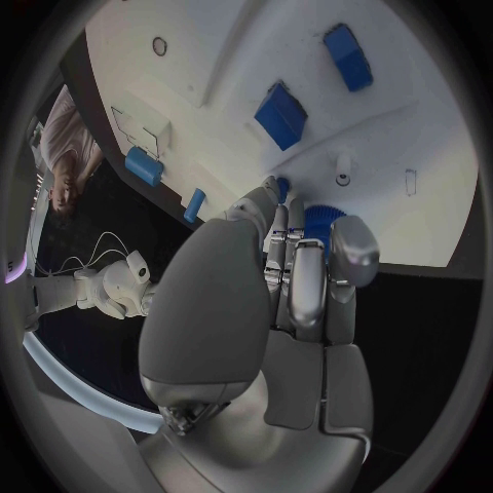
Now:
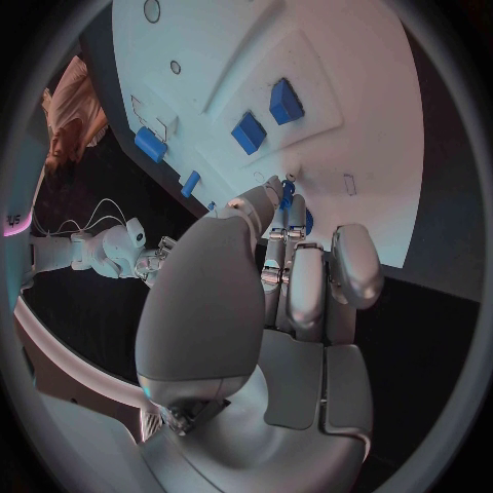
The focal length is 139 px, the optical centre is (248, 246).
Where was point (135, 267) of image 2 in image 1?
[140, 306]
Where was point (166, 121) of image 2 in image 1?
[156, 130]
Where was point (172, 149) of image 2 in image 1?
[168, 167]
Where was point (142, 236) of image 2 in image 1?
[145, 271]
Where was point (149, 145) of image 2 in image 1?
[142, 167]
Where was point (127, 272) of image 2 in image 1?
[134, 311]
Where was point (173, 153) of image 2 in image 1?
[170, 172]
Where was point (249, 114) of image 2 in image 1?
[279, 87]
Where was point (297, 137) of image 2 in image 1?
[356, 118]
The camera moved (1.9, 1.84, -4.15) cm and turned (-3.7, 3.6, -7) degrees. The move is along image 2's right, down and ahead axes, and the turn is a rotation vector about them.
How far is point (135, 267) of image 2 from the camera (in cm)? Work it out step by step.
In image 1: (140, 306)
Lens distortion: too large to triangulate
Depth by eye ≈ 26.3 cm
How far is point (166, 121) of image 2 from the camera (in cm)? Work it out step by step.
In image 1: (156, 130)
Lens distortion: too large to triangulate
Depth by eye ≈ 12.6 cm
